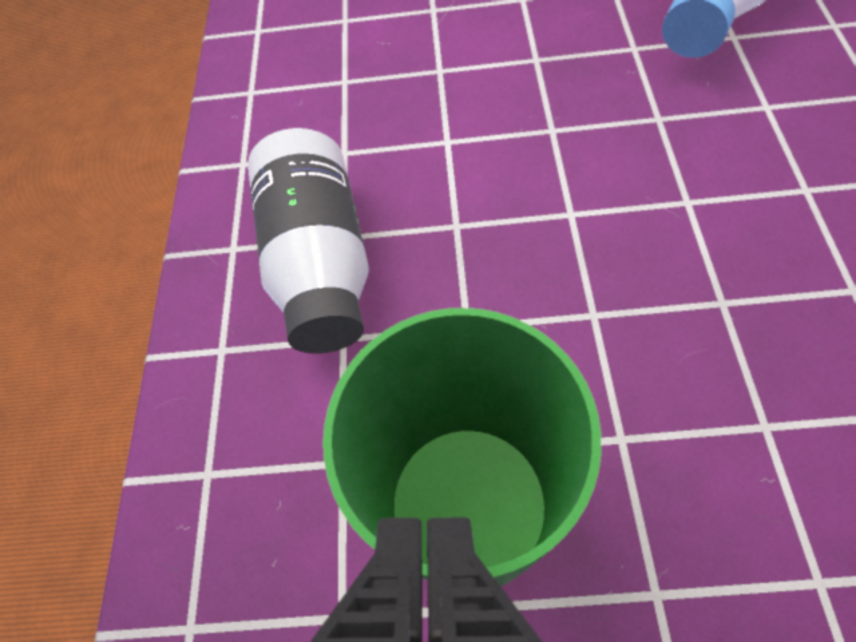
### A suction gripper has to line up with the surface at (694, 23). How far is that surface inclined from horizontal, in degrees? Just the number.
90

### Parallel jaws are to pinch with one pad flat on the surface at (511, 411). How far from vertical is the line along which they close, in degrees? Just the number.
89

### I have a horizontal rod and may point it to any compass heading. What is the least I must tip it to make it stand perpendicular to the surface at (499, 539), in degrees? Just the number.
90

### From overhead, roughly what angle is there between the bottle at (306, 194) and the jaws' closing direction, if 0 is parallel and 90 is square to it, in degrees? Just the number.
77

